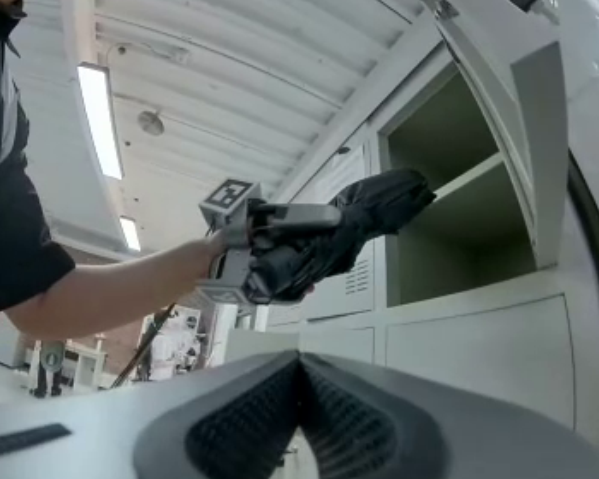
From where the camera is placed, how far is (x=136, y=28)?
1.196 m

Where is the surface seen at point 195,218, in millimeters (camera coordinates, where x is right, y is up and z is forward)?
(-1408, 283, 3394)

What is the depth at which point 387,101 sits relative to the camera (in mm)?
1441

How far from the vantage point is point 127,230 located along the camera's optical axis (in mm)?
3212

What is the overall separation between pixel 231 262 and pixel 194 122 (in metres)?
2.074

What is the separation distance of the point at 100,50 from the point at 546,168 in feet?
7.633

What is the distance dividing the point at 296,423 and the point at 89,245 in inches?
199.07

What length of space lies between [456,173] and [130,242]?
423.6 centimetres

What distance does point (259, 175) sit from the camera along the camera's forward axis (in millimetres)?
2514

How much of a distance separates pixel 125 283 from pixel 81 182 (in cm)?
346.2

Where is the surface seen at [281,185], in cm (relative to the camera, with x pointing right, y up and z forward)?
(-18.6, 54.8, 259.4)

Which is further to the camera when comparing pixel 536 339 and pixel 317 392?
pixel 536 339

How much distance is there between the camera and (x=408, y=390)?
72mm

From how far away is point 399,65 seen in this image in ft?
3.917

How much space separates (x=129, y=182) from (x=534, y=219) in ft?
11.393

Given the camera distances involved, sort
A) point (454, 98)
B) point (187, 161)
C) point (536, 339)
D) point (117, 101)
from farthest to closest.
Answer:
point (187, 161)
point (117, 101)
point (454, 98)
point (536, 339)

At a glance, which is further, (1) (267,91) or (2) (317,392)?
(1) (267,91)

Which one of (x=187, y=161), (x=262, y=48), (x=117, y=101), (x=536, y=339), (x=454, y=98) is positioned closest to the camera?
(x=536, y=339)

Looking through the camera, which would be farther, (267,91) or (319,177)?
(319,177)

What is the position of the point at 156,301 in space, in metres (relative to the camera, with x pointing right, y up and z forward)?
(-0.162, -0.071, 0.272)

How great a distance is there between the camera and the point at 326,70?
4.815ft

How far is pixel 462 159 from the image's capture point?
0.600 meters

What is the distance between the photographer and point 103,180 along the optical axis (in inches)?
95.91
